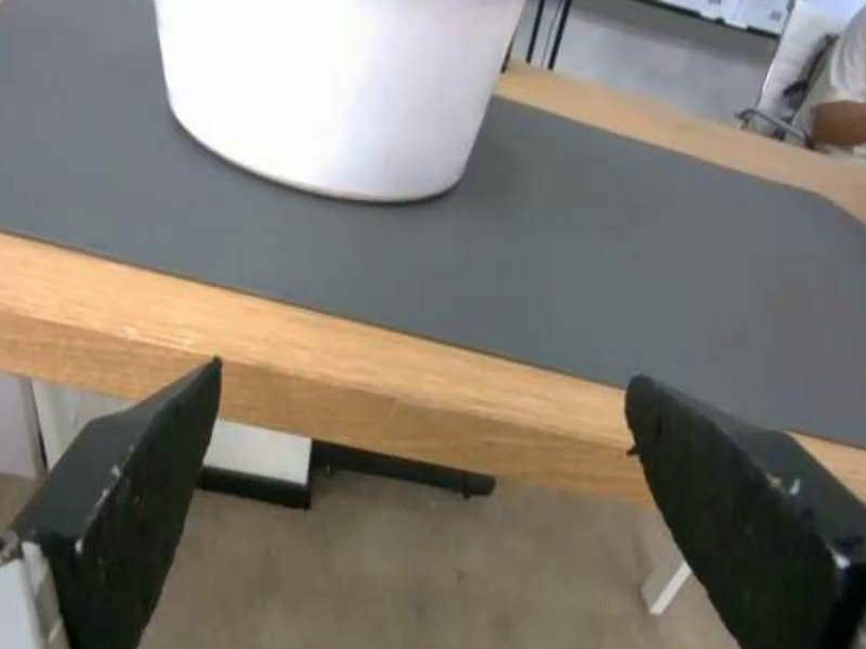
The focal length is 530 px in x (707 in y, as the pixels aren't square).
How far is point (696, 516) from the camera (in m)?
0.101
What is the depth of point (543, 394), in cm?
21.9
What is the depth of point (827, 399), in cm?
27.0
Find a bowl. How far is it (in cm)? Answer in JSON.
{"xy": [338, 88], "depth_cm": 25.0}
